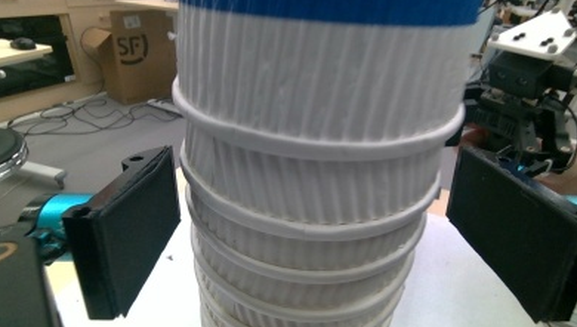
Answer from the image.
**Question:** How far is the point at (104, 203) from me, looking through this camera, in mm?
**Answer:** 67 millimetres.

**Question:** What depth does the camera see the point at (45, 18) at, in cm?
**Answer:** 208.3 centimetres.

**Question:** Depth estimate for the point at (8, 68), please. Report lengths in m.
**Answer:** 2.012 metres.

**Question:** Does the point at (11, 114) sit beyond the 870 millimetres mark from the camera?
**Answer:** Yes.

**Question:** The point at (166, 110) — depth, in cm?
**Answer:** 231.4 centimetres.

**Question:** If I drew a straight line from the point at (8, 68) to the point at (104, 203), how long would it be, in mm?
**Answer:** 2696 millimetres.

